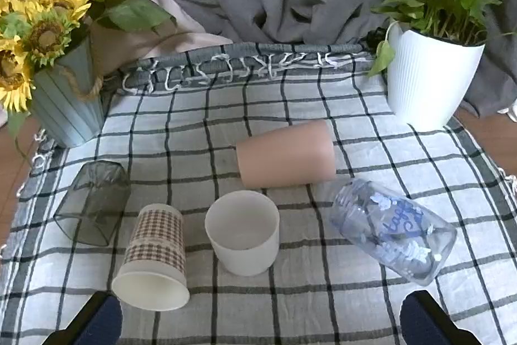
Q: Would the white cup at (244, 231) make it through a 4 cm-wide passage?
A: No.
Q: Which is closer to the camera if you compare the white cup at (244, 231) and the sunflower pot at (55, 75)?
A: white cup
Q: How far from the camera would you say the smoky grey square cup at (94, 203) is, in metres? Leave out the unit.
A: 0.413
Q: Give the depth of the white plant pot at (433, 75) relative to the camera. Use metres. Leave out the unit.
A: 0.387
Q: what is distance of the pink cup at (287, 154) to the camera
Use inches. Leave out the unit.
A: 14.6
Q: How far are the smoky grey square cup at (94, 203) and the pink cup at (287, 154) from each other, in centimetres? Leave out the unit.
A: 25.6
